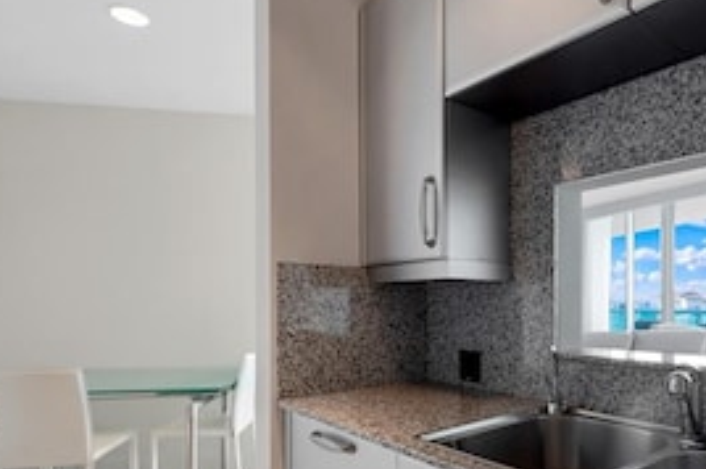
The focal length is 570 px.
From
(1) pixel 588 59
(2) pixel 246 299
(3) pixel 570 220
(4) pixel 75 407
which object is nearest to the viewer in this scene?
(1) pixel 588 59

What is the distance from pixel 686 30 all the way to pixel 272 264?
4.31 feet

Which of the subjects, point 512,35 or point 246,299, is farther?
point 246,299

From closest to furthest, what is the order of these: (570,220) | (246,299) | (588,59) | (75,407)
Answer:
1. (588,59)
2. (570,220)
3. (75,407)
4. (246,299)

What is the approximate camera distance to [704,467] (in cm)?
109

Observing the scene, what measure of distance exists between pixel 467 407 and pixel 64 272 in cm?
331

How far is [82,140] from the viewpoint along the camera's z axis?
168 inches

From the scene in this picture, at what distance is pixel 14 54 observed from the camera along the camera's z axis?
3.56 meters

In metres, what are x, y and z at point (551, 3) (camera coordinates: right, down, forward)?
(0.50, -0.54, 1.39)

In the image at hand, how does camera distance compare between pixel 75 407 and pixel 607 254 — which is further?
pixel 75 407

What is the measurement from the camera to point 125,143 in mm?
4302

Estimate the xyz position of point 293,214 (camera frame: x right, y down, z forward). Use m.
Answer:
(-0.15, -0.04, 1.94)

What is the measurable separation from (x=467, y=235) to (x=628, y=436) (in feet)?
2.48

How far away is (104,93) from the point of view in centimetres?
408

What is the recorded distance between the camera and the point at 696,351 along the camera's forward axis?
5.08ft

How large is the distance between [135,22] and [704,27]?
2.56 meters

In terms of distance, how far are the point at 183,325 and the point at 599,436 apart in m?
3.32

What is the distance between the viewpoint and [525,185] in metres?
1.85

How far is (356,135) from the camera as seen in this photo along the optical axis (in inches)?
82.5

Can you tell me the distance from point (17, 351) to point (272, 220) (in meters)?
2.96

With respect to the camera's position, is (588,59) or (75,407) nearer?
(588,59)

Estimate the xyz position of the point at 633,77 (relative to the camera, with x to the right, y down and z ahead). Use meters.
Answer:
(0.80, -0.43, 1.54)

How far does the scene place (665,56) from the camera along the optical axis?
4.59ft
